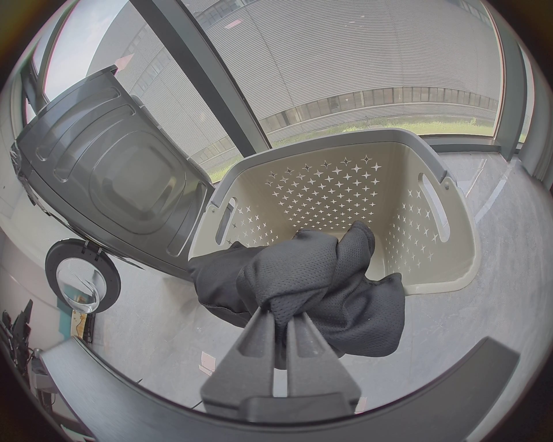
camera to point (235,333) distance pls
17.8 in

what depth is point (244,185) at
13.5 in

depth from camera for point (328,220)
17.7 in

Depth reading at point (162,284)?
30.0 in

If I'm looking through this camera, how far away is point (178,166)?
17.4 in

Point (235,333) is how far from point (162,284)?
25.7 in

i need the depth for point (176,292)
26.5 in

